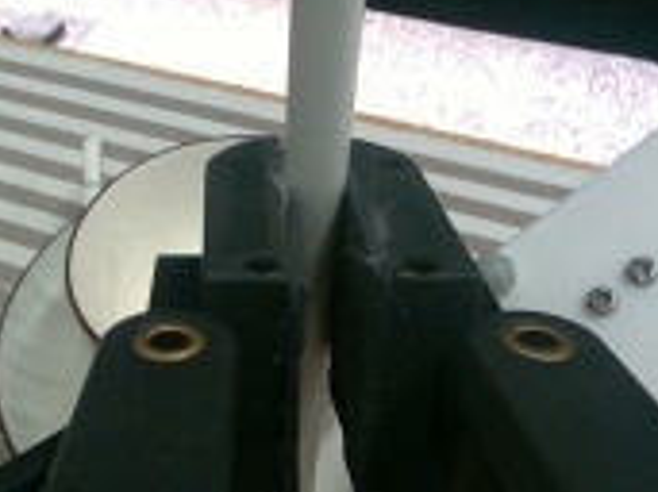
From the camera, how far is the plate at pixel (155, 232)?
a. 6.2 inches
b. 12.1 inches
b

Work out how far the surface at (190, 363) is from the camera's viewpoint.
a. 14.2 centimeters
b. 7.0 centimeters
b

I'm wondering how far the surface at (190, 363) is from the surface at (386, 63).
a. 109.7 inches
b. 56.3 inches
b

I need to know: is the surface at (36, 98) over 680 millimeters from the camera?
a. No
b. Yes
a

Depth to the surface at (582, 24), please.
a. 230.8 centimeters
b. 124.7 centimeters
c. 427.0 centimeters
b

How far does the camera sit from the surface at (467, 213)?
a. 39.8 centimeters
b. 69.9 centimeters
a

